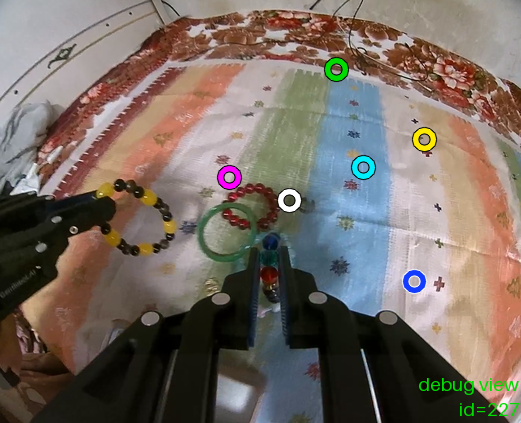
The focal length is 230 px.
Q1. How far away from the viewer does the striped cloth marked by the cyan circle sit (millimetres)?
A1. 311 millimeters.

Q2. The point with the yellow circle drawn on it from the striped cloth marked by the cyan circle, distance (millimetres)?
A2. 182 millimeters.

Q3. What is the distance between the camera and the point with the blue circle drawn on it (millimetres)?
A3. 219 millimeters.

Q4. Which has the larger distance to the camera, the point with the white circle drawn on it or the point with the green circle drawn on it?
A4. The point with the green circle drawn on it.

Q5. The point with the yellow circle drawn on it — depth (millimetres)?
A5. 342 millimeters.

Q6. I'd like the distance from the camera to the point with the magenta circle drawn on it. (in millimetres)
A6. 318 millimeters.

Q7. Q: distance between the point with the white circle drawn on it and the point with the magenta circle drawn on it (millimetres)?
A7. 91 millimeters.

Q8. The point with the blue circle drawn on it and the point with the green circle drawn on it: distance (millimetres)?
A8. 534 millimeters.

